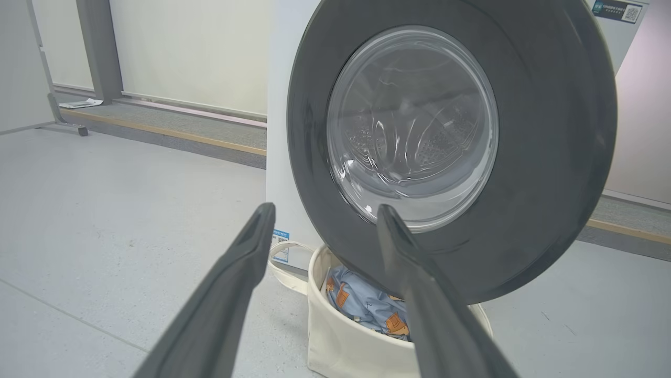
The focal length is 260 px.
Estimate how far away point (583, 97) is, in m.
0.209
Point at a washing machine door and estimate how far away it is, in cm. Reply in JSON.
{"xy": [550, 157], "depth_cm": 24.1}
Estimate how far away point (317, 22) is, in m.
0.439
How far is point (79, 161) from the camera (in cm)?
122.9
